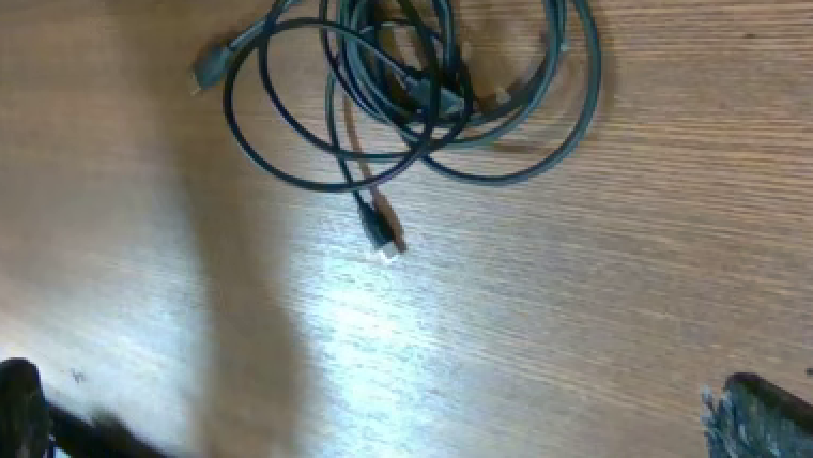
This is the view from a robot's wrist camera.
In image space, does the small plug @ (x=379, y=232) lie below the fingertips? no
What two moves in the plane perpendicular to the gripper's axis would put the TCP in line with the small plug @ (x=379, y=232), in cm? left 0.4, down 9.5
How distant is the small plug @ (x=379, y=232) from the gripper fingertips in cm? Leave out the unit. 22.2
